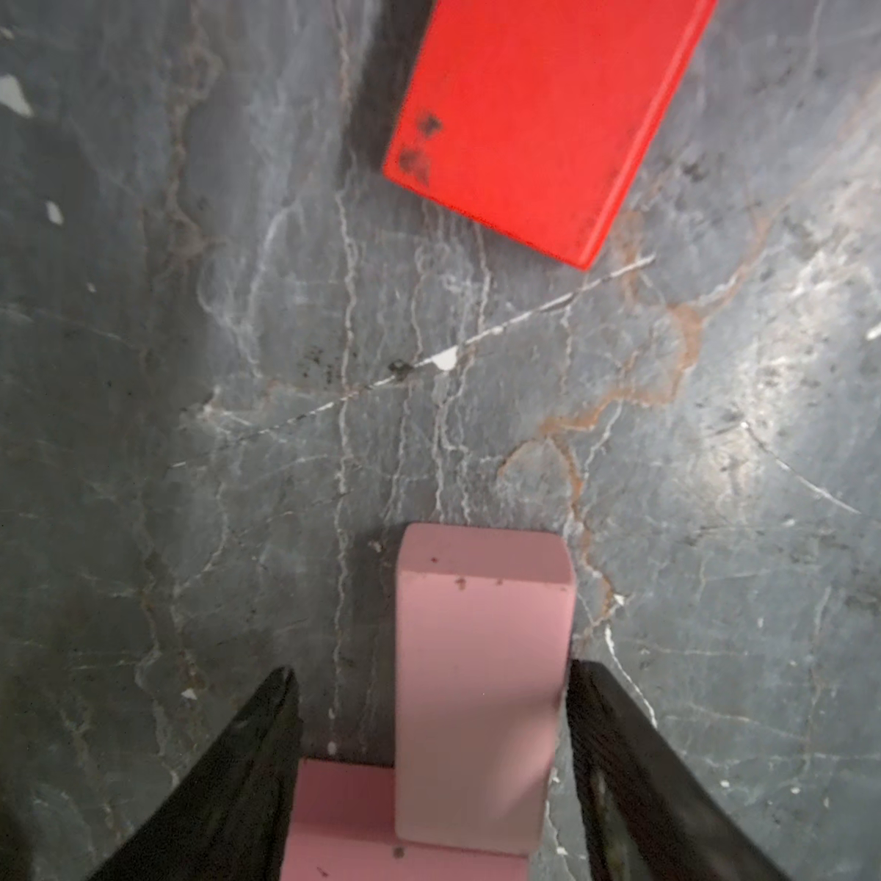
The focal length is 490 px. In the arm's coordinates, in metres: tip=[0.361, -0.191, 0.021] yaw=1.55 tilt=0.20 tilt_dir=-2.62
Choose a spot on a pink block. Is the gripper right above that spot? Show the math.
Pink block: pixel (484, 611)
Spot straight below the gripper: (436, 700)
Offset right in the picture: about 0.009 m
Offset up in the picture: about 0.024 m
Picture right, in the arm's axes = (cos(yaw), sin(yaw)) = (cos(1.55), sin(1.55)) = (0.021, 1.000)
Picture up, in the arm's axes = (-sin(yaw), cos(yaw)) = (-1.000, 0.021)
Move = offset right * picture right + offset up * picture up = 0.009 * (0.021, 1.000) + 0.024 * (-1.000, 0.021) = (-0.024, 0.010) m
New position = tip + move = (0.361, -0.191) + (-0.024, 0.010) = (0.337, -0.181) m
Distance to move = sqrt((-0.024)^2 + 0.010^2) = 0.026 m
Lined up (within 0.02 m)? 0.026 >= 0.02, so no
